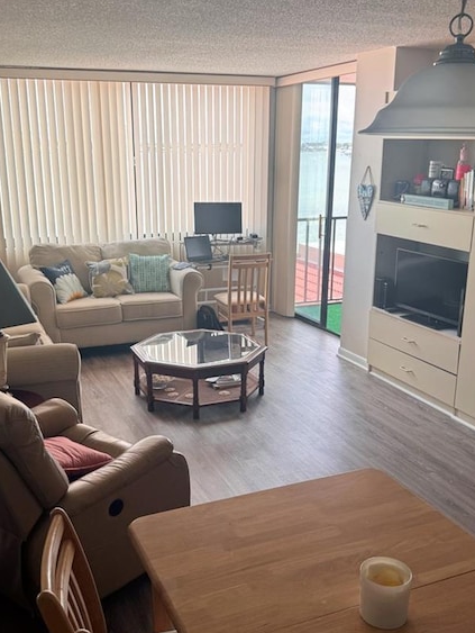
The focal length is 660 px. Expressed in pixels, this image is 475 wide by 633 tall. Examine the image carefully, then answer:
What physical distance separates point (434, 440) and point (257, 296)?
2.45 m

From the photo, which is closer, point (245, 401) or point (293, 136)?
point (245, 401)

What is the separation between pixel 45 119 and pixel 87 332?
2.11 metres

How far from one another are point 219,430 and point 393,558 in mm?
2709

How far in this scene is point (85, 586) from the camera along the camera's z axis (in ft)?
5.42

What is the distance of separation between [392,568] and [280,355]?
447 centimetres

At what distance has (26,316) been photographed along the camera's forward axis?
313 cm

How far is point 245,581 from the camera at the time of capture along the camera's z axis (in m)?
1.59

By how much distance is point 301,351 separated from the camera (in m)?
6.09

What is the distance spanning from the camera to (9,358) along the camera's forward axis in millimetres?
3595

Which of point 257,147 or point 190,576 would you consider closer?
point 190,576

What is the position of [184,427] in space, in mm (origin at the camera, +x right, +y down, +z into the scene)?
(-353, 745, 4387)

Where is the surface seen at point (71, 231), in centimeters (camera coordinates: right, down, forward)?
(-166, -85, 661)

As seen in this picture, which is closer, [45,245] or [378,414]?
[378,414]

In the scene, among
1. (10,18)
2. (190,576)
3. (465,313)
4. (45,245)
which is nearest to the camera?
(190,576)

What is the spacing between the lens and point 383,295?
5279mm

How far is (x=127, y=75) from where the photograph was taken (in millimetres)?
6326

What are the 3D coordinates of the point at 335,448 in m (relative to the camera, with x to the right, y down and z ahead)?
(0.61, 0.82, 4.10)

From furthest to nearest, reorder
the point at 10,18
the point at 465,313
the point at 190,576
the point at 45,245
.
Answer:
the point at 45,245 > the point at 465,313 > the point at 10,18 > the point at 190,576

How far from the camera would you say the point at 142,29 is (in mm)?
4101

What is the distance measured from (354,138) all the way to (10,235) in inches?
131

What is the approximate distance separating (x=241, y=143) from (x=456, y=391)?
3.86 metres

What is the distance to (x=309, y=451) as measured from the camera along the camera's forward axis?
13.3 ft
